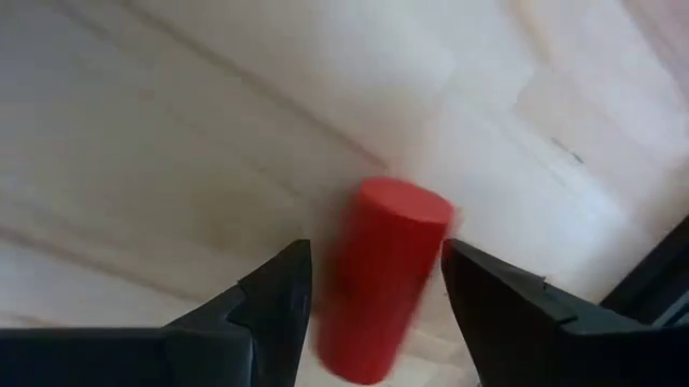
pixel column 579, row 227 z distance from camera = 14 cm.
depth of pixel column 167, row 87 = 9 cm.
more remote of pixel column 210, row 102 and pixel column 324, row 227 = Pixel column 324, row 227.
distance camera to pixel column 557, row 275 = 15 cm.
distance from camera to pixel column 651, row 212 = 15 cm.
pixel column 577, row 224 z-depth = 14 cm.
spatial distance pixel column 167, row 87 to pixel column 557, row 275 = 16 cm.
